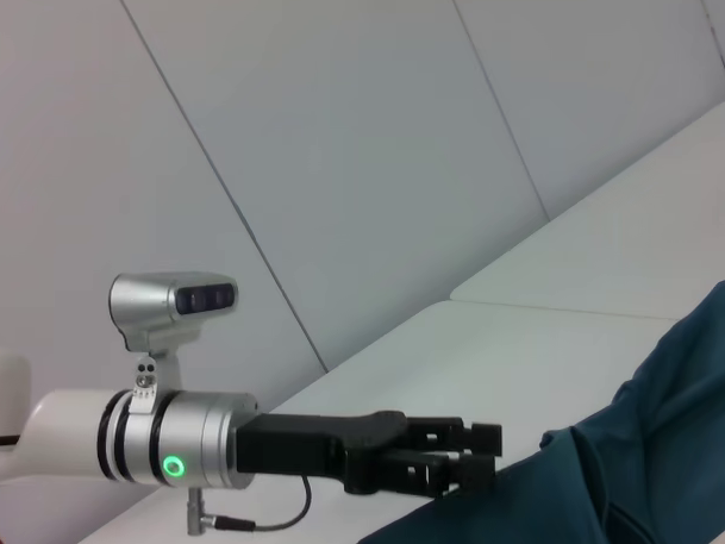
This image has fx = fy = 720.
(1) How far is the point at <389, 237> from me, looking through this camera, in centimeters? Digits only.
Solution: 93.8
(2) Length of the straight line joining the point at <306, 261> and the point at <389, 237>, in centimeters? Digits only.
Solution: 11.7
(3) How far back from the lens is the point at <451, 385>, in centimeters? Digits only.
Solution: 68.1
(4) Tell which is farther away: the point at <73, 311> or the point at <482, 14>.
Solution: point at <482, 14>
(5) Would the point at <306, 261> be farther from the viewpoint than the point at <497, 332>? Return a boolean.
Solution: True
